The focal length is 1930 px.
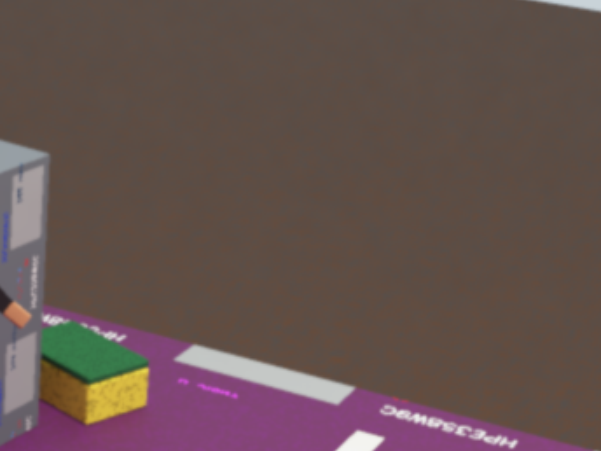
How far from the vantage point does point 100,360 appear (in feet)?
4.478

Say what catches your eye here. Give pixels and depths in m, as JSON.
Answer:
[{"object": "sponge", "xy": [89, 373], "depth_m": 1.344}]

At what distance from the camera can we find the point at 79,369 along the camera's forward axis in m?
1.348

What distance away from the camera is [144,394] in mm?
1381

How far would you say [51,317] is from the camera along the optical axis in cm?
152.7
